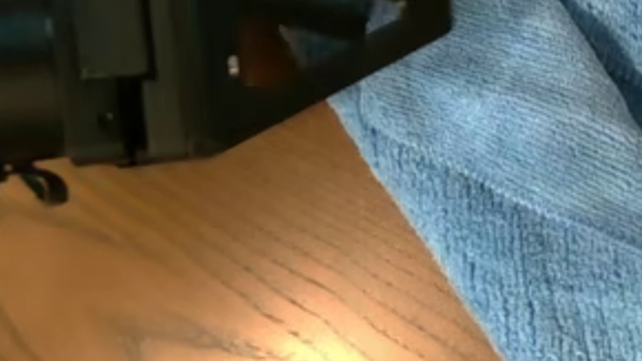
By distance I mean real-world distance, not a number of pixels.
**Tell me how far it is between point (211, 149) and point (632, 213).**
About 0.126 m.

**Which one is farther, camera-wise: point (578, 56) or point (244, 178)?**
Point (244, 178).

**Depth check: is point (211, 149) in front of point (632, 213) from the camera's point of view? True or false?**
True.

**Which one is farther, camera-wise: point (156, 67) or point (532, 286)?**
Point (532, 286).

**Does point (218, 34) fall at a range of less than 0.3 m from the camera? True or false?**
True.

